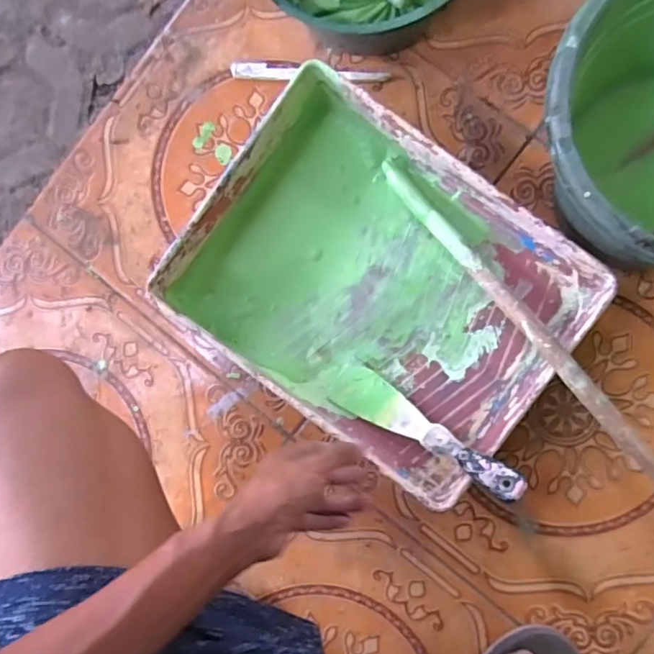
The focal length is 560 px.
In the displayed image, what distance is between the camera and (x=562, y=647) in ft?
1.639

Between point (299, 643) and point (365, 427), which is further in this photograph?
point (365, 427)

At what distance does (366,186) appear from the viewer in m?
0.603

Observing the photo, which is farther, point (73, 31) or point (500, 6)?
point (73, 31)

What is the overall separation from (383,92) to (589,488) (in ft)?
1.538

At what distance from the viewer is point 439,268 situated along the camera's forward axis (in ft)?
1.872

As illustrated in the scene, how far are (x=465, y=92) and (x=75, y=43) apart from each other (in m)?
0.471

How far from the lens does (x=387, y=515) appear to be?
56.2 cm

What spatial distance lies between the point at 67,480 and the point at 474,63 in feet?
1.868

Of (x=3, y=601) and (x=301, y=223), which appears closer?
(x=3, y=601)

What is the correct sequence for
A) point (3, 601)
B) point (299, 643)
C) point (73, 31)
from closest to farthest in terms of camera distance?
point (3, 601), point (299, 643), point (73, 31)

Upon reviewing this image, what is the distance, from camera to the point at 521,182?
1.986 feet

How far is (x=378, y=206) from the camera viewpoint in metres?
0.595

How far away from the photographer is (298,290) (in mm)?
592

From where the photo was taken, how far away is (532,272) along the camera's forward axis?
552mm

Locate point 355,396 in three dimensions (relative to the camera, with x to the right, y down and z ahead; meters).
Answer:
(0.029, 0.072, 0.552)

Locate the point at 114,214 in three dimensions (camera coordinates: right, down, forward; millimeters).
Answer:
(-241, -122, 660)

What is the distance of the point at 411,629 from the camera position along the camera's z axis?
0.536m

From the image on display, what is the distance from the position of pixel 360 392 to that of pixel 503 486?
163 millimetres

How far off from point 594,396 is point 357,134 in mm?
352

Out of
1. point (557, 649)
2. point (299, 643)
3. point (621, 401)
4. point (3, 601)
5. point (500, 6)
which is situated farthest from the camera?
point (500, 6)

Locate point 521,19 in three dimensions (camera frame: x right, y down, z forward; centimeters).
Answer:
(20.4, -31.5, 63.3)

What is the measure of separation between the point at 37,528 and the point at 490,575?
0.422 m
